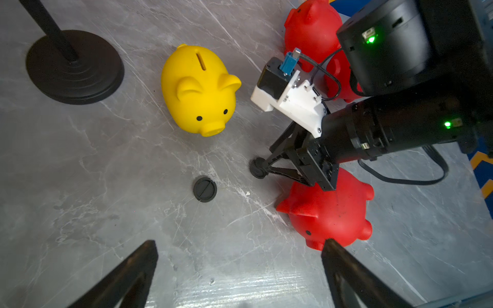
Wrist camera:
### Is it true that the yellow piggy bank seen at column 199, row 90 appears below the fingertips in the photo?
no

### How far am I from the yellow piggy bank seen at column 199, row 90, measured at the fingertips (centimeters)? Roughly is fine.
about 16 centimeters

